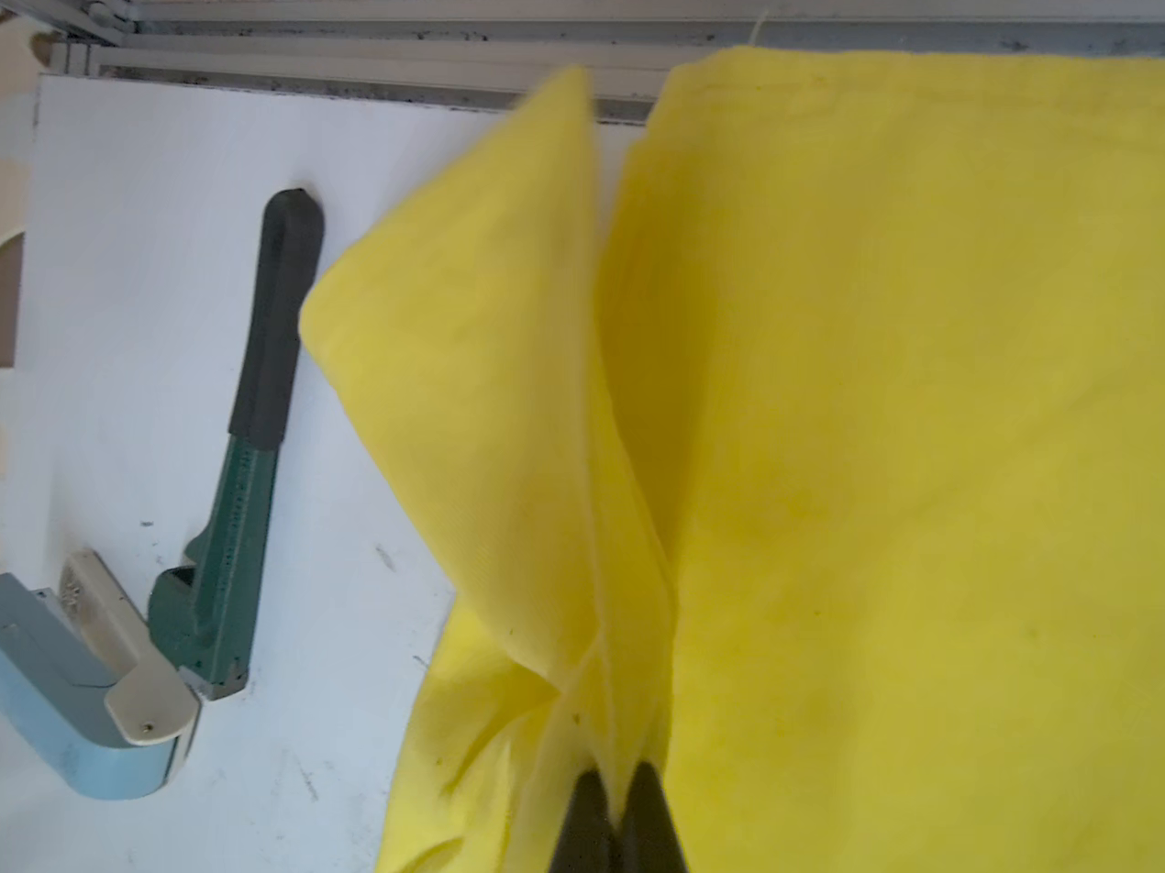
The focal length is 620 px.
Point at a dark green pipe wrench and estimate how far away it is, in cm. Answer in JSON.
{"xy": [205, 593], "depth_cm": 29.0}
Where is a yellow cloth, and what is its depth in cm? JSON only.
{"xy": [1006, 348], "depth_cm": 14.9}
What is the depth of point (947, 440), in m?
0.155
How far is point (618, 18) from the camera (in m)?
0.255
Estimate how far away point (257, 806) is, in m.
0.306
